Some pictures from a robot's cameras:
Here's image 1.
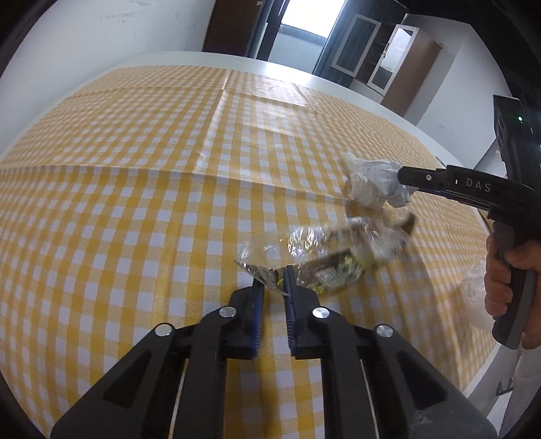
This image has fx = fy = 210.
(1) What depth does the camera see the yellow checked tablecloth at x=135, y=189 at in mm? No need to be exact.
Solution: 147 millimetres
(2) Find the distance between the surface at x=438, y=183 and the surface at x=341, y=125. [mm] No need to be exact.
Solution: 277 millimetres
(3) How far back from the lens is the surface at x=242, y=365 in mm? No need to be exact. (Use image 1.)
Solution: 98 millimetres
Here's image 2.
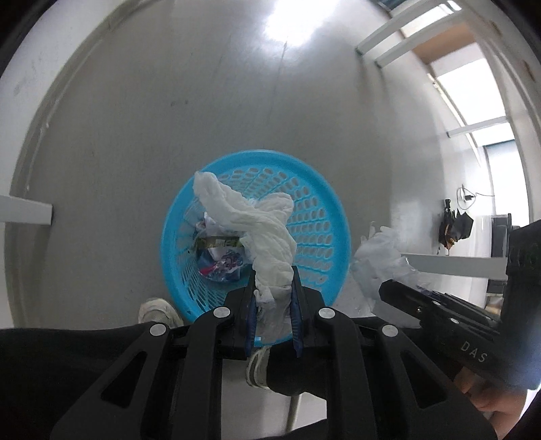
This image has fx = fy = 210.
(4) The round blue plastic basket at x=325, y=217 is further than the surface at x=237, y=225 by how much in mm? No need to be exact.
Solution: 197 millimetres
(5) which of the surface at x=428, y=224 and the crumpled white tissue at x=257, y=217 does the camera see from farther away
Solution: the surface at x=428, y=224
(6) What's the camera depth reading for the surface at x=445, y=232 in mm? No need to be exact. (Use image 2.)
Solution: 817 millimetres
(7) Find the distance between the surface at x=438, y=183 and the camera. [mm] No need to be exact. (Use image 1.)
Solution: 149 millimetres
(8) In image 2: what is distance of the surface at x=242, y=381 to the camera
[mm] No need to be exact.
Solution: 404 millimetres
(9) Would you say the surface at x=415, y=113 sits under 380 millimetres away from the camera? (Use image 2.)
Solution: nope
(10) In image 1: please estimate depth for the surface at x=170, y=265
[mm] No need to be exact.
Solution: 121 millimetres
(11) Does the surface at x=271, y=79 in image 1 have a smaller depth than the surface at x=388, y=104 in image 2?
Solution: yep
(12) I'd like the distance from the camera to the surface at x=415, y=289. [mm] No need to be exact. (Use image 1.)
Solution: 168 millimetres
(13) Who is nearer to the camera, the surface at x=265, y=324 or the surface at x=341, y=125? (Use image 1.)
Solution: the surface at x=265, y=324
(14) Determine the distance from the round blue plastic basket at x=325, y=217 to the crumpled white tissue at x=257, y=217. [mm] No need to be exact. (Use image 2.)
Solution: 220 millimetres
